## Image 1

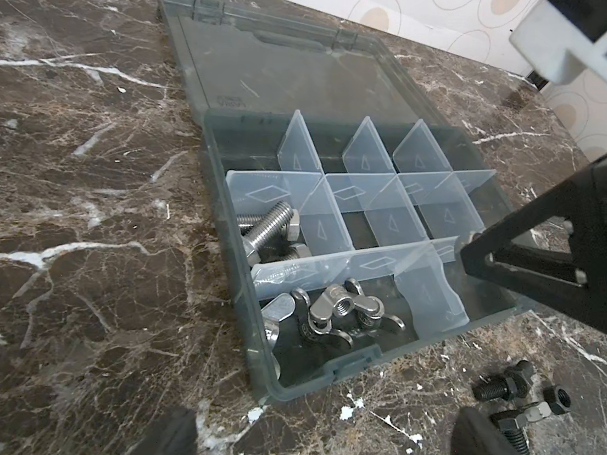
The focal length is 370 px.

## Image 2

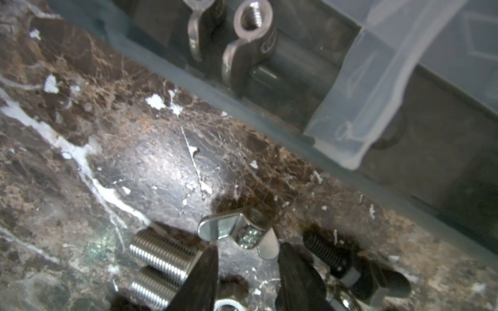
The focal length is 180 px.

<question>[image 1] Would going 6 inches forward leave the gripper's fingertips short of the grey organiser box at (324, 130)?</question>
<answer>yes</answer>
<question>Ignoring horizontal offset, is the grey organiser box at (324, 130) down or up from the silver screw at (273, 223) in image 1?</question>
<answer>up</answer>
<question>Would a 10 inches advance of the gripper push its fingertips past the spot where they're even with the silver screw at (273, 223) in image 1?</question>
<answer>yes</answer>
